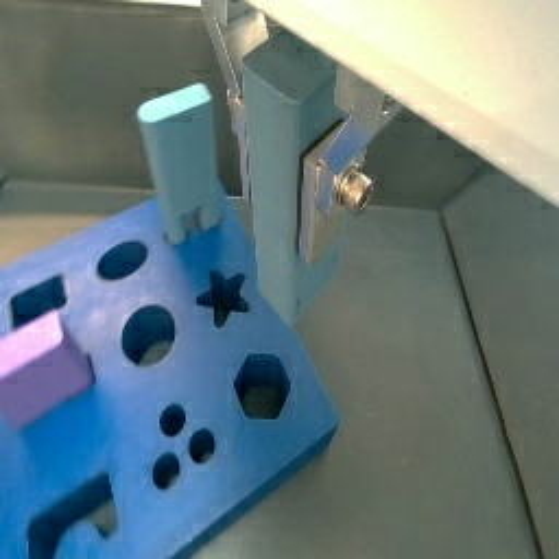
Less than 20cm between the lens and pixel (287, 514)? No.
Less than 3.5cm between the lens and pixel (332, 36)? No.
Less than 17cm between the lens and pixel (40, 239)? No.
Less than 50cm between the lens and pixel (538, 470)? Yes.
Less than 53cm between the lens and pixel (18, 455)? Yes.
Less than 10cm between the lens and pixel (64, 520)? No.
